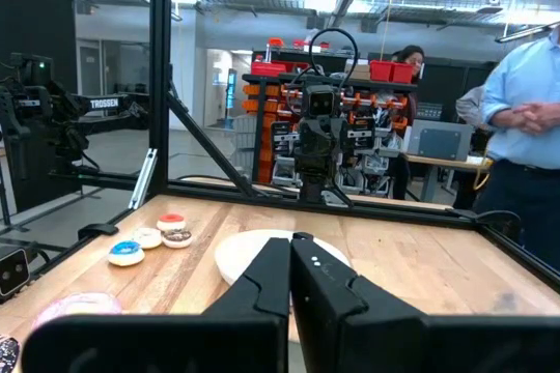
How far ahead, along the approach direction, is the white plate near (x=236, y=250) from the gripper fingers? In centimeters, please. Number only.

34.6

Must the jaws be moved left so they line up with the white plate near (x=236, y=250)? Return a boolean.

True

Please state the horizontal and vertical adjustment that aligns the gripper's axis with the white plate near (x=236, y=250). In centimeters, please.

left by 4.0; down by 21.0

